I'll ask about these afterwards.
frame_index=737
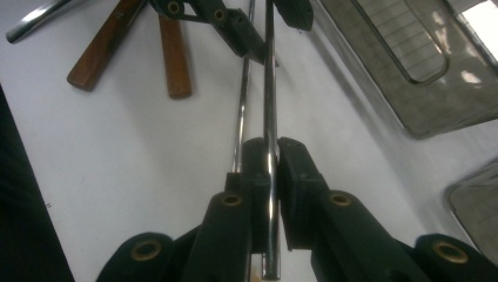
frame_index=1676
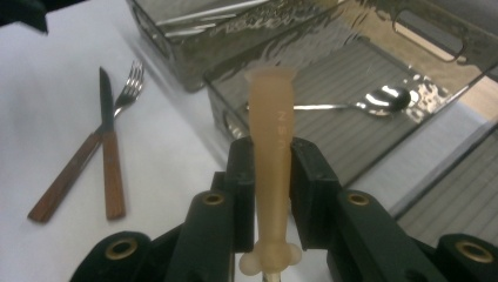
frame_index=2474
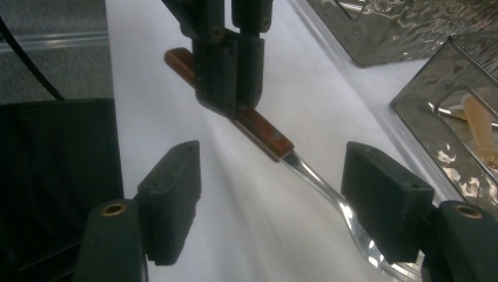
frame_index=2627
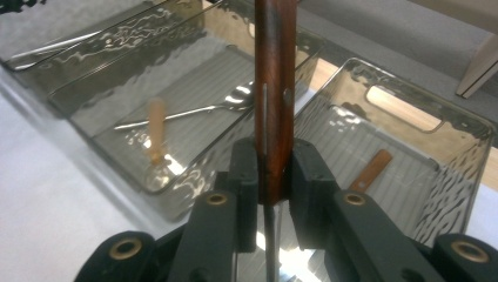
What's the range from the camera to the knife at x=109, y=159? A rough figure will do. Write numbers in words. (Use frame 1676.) twenty-six centimetres
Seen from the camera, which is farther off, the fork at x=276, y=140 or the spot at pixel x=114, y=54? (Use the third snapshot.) the spot at pixel x=114, y=54
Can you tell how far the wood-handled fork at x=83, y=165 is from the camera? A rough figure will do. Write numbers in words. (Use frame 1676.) twenty-six centimetres
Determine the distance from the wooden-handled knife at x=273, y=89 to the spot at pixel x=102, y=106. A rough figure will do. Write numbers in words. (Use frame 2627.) twenty-six centimetres
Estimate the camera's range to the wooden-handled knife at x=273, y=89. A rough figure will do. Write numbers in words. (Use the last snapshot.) eight centimetres
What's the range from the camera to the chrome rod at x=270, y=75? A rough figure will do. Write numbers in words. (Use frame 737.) fourteen centimetres
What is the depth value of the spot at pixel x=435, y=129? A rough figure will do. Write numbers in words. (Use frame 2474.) twenty-one centimetres
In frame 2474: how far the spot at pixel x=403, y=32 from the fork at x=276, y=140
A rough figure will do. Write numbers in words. twenty-one centimetres
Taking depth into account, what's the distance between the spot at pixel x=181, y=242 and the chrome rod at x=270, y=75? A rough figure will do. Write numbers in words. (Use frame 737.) ten centimetres
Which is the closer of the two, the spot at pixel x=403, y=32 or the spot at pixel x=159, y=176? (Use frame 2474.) the spot at pixel x=159, y=176
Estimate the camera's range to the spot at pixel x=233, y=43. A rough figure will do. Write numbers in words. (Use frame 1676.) thirty centimetres
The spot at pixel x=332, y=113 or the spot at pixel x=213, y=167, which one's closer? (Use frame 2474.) the spot at pixel x=213, y=167
